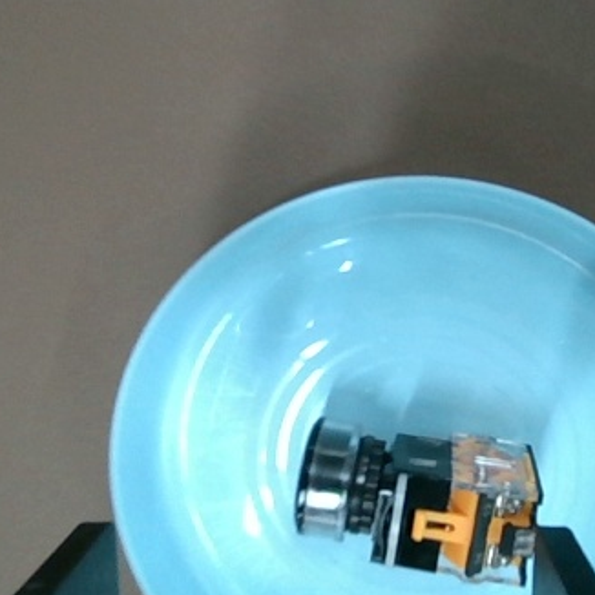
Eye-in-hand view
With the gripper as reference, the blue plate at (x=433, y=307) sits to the right.
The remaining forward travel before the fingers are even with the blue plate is 1.9 inches.
